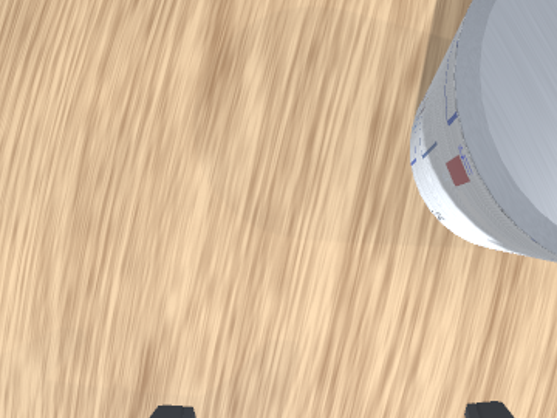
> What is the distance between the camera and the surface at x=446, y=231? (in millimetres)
202 millimetres
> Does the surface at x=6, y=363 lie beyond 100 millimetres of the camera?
yep
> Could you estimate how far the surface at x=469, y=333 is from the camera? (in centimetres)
20.0 centimetres
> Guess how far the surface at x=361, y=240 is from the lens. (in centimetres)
20.6 centimetres
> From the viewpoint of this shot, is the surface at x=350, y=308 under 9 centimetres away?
nope
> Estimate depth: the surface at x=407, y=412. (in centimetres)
20.3 centimetres
